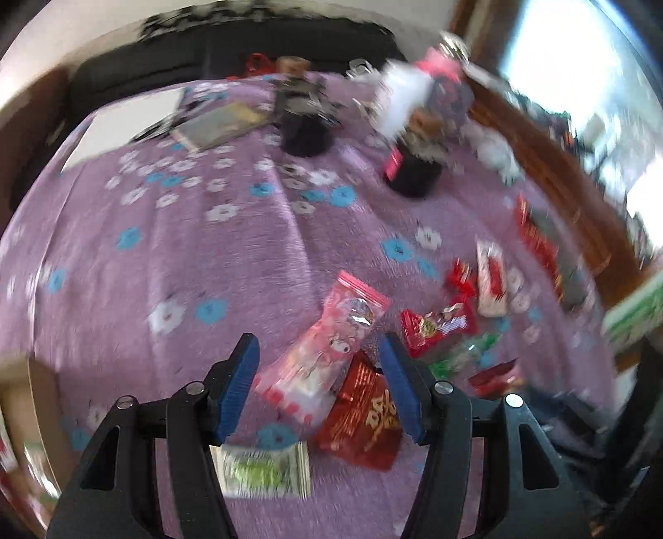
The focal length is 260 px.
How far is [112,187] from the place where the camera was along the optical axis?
201 mm

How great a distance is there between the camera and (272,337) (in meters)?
0.156

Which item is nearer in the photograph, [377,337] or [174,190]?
[377,337]

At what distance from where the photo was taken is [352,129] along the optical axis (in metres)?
0.303

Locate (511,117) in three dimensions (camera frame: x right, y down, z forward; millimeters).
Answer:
(805, -646, 690)

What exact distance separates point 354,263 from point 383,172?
131 mm

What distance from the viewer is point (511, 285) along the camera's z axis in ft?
0.675

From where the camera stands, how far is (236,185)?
0.222 metres

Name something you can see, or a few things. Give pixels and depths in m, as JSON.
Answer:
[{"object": "pink packet", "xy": [327, 344], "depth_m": 0.143}]

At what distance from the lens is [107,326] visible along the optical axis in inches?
5.26

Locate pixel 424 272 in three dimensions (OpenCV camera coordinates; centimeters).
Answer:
(8.8, 0.0, 20.0)

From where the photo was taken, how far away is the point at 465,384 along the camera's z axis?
15.6 cm

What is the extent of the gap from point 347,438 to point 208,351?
9.8cm

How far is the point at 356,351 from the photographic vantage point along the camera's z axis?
0.489 feet

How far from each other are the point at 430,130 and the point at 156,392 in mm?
306

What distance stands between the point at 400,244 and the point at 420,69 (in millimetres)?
351

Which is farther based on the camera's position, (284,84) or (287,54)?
(287,54)

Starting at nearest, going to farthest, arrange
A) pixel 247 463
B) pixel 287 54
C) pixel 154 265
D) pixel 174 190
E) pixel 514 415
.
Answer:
pixel 514 415
pixel 247 463
pixel 154 265
pixel 174 190
pixel 287 54
